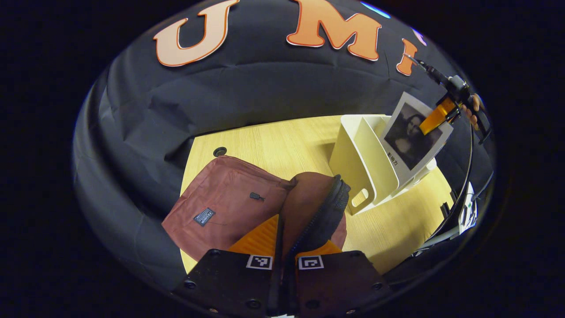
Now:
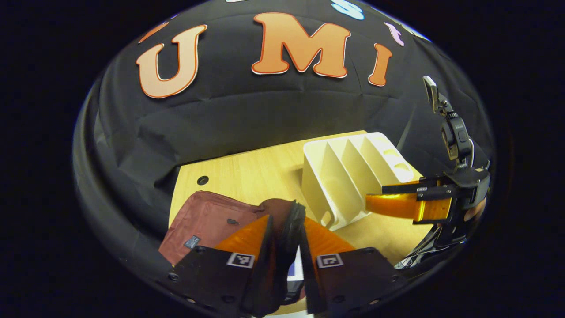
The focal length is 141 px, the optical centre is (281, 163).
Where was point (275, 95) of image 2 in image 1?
[307, 66]
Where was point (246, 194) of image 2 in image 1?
[270, 168]
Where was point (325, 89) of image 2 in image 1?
[357, 68]
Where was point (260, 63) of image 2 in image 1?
[295, 35]
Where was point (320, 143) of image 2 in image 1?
[356, 117]
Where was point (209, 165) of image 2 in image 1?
[226, 136]
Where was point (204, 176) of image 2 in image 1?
[221, 147]
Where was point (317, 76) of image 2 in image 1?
[351, 55]
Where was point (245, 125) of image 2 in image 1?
[271, 95]
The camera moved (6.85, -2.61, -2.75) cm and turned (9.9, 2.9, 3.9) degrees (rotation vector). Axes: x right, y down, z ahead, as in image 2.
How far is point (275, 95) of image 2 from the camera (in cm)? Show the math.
Match in image 1: (307, 66)
Lens distortion: too large to triangulate
Estimated depth ≈ 46.1 cm
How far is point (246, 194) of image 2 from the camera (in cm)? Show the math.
Match in image 1: (270, 168)
Lens distortion: too large to triangulate
Estimated depth ≈ 48.9 cm
